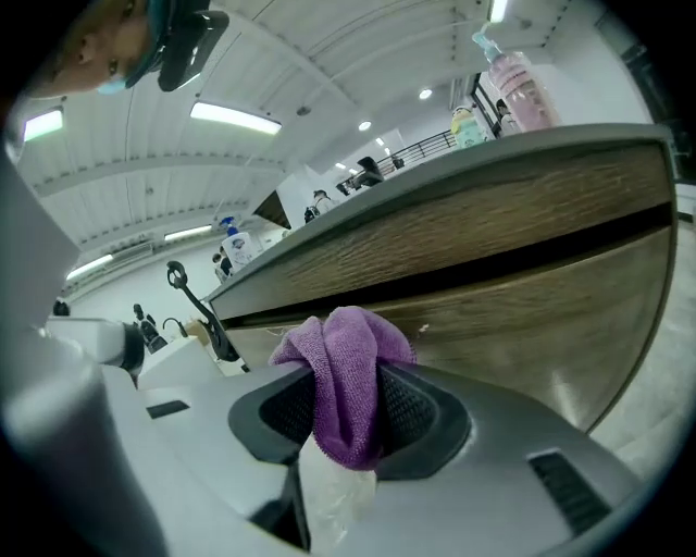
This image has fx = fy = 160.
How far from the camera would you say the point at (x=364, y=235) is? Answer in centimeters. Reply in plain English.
In this image, the depth of the point at (x=364, y=235) is roughly 11.8 cm.
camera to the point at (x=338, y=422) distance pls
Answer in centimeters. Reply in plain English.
The point at (x=338, y=422) has a depth from the camera of 8.0 cm.
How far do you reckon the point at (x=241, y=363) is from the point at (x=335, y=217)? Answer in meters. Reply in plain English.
A straight line from the point at (x=241, y=363) to the point at (x=335, y=217) would be 2.076 m long.
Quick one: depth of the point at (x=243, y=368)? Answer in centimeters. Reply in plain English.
Relative to the camera, the point at (x=243, y=368) sits at a depth of 131.0 cm.
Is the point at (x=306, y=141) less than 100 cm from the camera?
No
